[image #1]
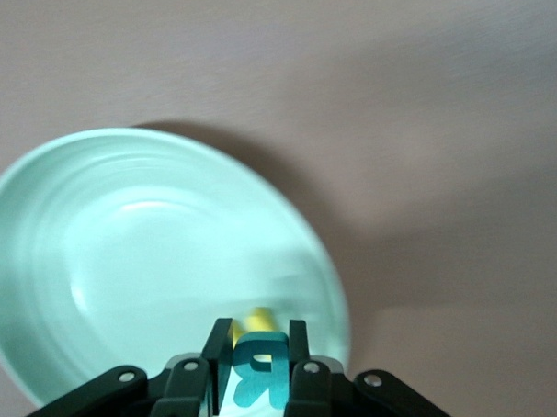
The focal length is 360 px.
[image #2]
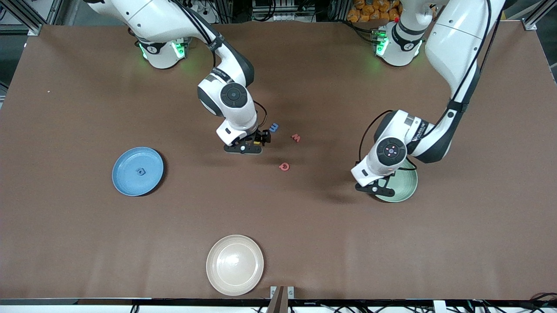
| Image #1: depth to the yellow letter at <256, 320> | 18.7 centimetres. |
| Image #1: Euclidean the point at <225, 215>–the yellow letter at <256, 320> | 5.8 centimetres. |
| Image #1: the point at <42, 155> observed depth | 16.3 centimetres. |
